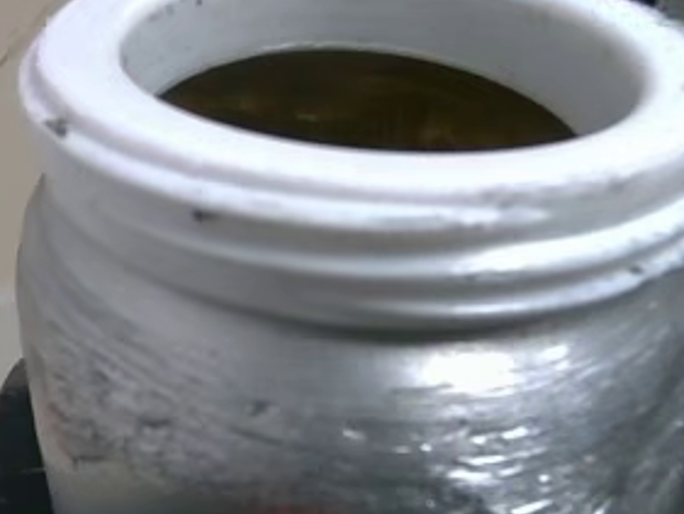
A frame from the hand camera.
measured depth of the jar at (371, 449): 5 centimeters
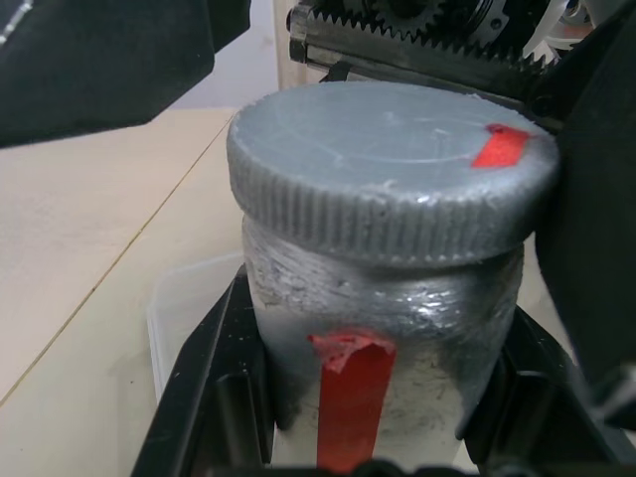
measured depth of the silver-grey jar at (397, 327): 5 centimeters
